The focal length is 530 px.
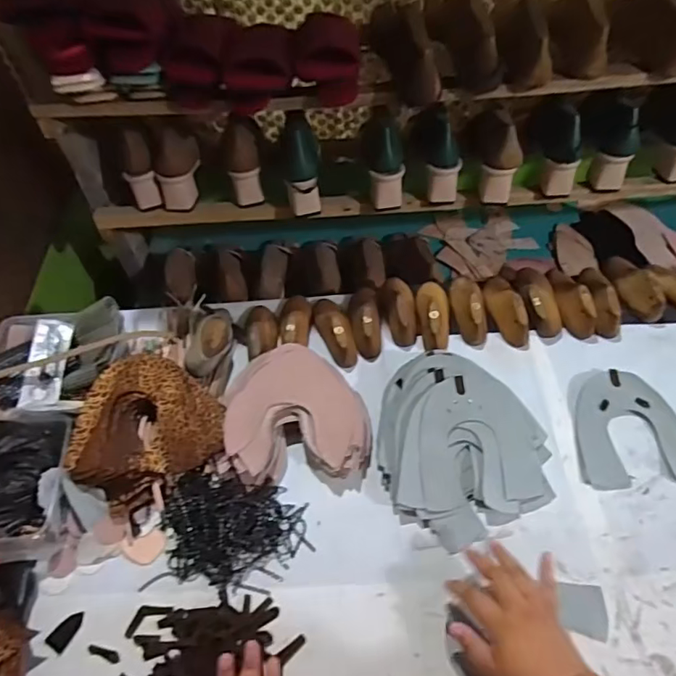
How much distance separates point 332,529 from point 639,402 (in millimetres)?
459

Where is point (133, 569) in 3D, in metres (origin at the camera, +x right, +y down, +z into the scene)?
(-0.250, 0.283, 0.649)

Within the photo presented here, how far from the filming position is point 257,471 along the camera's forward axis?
673mm

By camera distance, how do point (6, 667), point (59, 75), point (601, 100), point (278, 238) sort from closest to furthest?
point (6, 667), point (59, 75), point (601, 100), point (278, 238)

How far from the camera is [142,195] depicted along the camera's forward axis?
0.89m

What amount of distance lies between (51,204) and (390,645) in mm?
1087

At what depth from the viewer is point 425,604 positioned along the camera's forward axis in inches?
23.39

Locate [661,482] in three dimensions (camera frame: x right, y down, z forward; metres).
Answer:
(0.409, 0.183, 0.672)

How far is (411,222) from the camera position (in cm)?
124.9

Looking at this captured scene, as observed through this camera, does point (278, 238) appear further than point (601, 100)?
Yes

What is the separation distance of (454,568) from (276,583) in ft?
0.68

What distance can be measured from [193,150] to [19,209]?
1.281 ft

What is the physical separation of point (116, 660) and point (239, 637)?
14.0 cm

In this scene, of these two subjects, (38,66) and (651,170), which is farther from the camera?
(651,170)

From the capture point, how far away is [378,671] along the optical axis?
22.56 inches

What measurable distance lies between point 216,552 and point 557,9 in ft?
2.76

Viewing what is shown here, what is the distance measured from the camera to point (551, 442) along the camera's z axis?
71.7cm

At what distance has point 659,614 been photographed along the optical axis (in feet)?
1.91

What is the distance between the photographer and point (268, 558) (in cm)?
64.6

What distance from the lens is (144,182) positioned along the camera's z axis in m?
0.88

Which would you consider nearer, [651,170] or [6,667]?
[6,667]

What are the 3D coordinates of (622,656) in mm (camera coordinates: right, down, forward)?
(298, 333, 556)

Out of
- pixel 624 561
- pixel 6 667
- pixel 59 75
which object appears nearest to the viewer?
pixel 6 667
